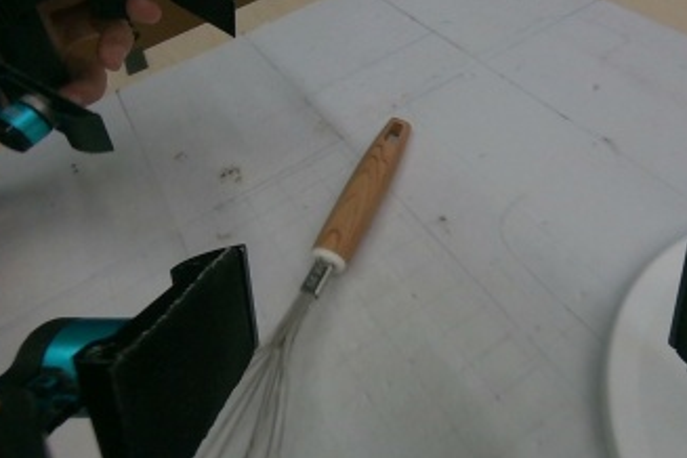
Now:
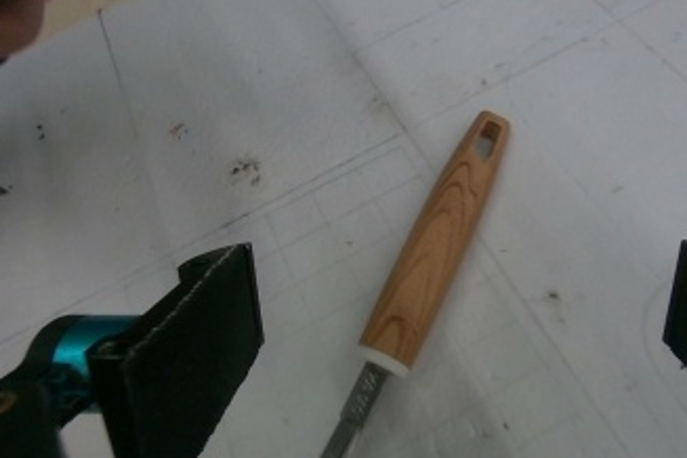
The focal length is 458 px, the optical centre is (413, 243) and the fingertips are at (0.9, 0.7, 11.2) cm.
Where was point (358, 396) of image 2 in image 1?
[311, 277]
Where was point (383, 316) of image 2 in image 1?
[326, 229]
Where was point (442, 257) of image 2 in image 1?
[364, 196]
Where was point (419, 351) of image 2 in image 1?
[353, 256]
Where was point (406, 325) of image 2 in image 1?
[341, 234]
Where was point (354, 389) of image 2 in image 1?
[308, 275]
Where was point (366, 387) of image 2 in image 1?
[316, 272]
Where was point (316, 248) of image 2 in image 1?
[282, 213]
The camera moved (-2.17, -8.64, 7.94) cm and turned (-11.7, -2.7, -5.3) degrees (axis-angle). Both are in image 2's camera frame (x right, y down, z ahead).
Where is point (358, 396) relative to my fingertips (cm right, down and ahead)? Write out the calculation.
In image 1: (311, 277)
Lens distortion: small
Corrected for the turn = (311, 277) rotated by (11.7, 2.7, 5.3) degrees = (334, 175)
Shift in y = 175 − 396 = -221 px
Pixels from centre = 175 − 243 = -68 px
Depth = (focal length × move down − pixels from centre × move ahead) ÷ shift = (458 × (-8.64) − (-68) × 7.94) ÷ (-221) = (-3957.12 − (-539.92)) ÷ (-221) = -3417.2 ÷ (-221) = 15.5 cm
Right of the camera = (x − centre x) × depth ÷ focal length = (358 − 413) × 15.5 ÷ 458 = -1.9 cm
Down from the camera = (y − centre y) × depth ÷ focal length = (396 − 243) × 15.5 ÷ 458 = 5.2 cm
Offset = (right, down, depth) − fingertips = (-1.9, 5.2, 15.5) − (0.9, 0.7, 11.2) = (-2.8, 4.5, 4.3) cm
If I closed now, would that point be between the fingertips? no
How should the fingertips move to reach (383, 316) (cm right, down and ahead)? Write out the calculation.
In image 1: (326, 229)
Lens distortion: small
Corrected for the turn = (326, 229) rotated by (11.7, 2.7, 5.3) degrees = (352, 127)
Shift in y = 127 − 316 = -189 px
Pixels from centre = 127 − 243 = -116 px
Depth = (focal length × move down − pixels from centre × move ahead) ÷ shift = (458 × (-8.64) − (-116) × 7.94) ÷ (-189) = (-3957.12 − (-921.04)) ÷ (-189) = -3036.08 ÷ (-189) = 16.1 cm
Right of the camera = (x − centre x) × depth ÷ focal length = (383 − 413) × 16.1 ÷ 458 = -1.1 cm
Down from the camera = (y − centre y) × depth ÷ focal length = (316 − 243) × 16.1 ÷ 458 = 2.6 cm
Offset = (right, down, depth) − fingertips = (-1.1, 2.6, 16.1) − (0.9, 0.7, 11.2) = (-2.0, 1.9, 4.9) cm
If I closed now, would that point be between the fingertips? no
